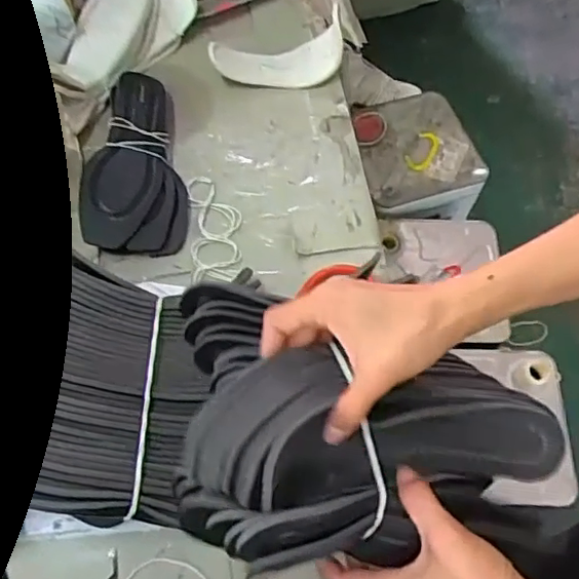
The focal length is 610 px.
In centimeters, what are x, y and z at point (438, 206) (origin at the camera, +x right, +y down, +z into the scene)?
(28.0, -15.5, 114.0)

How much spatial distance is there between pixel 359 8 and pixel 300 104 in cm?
102.0

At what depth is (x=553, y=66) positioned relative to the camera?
176.8 centimetres

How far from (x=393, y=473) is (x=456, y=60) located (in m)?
1.57

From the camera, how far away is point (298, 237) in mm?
681

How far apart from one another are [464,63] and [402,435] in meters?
1.57

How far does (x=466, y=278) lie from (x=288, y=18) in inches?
24.99

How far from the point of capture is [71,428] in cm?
48.6

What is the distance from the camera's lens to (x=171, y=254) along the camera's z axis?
66.9cm

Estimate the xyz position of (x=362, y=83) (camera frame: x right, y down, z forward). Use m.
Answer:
(0.187, -0.524, 1.549)

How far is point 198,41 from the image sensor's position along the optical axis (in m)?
0.81

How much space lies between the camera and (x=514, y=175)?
4.997ft

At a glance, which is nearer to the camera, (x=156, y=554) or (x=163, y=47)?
(x=156, y=554)

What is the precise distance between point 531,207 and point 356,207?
949 millimetres

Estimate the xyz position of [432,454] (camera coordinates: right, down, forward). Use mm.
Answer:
(96, 110, 408)

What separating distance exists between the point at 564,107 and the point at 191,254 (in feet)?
4.68

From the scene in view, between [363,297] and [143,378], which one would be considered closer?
[363,297]

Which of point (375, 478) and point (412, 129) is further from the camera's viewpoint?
point (412, 129)

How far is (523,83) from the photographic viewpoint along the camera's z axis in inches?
67.52

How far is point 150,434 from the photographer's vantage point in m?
0.50

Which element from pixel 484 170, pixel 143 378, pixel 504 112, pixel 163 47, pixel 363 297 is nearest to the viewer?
pixel 363 297

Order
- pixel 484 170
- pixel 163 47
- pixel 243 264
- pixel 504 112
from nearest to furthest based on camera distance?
pixel 243 264, pixel 163 47, pixel 484 170, pixel 504 112

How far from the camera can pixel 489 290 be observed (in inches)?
13.84
